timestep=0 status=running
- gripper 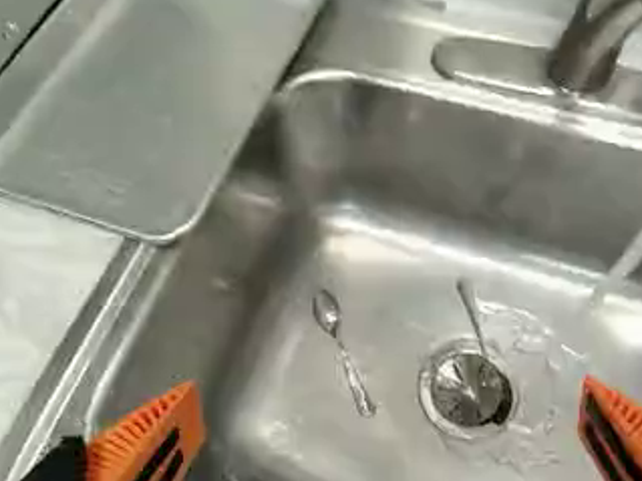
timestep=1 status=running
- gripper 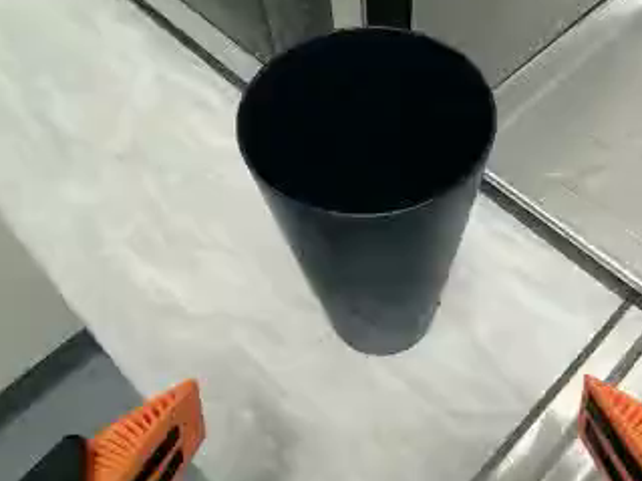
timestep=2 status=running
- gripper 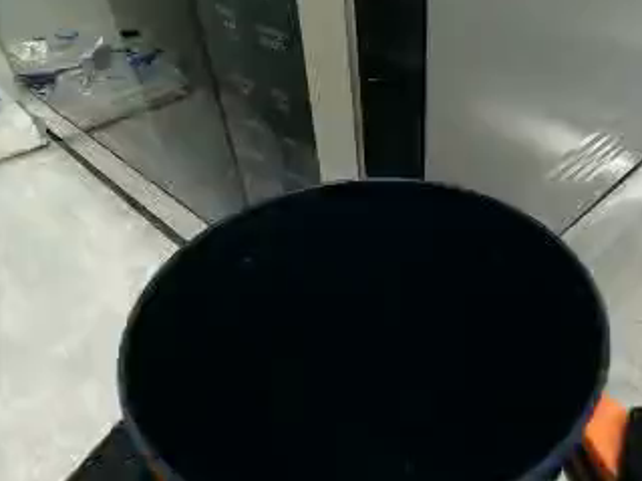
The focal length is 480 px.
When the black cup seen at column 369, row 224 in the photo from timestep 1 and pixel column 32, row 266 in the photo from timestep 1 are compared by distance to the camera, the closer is the black cup seen at column 369, row 224 in the photo from timestep 1.
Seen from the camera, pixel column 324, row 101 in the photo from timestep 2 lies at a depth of 0.152m.
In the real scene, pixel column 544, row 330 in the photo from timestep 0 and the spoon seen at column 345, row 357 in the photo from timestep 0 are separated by 0.239m, point to point.
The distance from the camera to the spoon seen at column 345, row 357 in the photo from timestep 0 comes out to 0.559m.
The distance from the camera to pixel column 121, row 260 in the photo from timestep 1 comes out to 0.356m.
